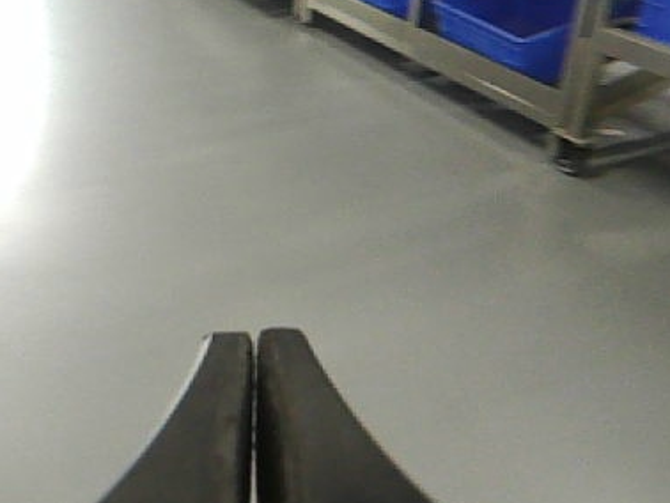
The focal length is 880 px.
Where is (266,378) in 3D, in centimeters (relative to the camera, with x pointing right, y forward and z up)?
(-0.8, 10.2, -1.4)

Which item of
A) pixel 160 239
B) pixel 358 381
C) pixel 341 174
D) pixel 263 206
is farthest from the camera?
pixel 341 174

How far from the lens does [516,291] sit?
1893 mm

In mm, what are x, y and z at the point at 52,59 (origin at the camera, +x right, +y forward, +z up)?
(-981, 2947, 668)

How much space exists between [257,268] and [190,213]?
28.9cm

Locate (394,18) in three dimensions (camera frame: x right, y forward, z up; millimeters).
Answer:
(198, 2880, 770)

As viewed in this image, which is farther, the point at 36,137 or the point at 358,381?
the point at 36,137

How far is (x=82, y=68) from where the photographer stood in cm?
289.5

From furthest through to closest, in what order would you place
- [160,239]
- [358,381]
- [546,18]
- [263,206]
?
[546,18] → [263,206] → [160,239] → [358,381]

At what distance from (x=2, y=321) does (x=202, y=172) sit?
74.8cm

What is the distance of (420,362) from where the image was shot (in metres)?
1.665

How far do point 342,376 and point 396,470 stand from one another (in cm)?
154.5

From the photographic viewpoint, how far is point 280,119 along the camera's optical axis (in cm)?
259.7

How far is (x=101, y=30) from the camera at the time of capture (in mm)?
3211

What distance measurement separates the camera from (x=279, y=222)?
6.845ft

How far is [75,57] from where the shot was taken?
297.1 centimetres

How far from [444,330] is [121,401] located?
63.1cm

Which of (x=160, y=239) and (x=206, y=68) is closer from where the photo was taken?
(x=160, y=239)

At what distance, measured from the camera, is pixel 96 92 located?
106.81 inches

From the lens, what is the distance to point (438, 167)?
7.761ft

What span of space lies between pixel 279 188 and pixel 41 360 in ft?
2.696

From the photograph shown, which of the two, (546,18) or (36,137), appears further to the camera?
(546,18)

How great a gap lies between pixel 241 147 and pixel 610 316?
1.078m
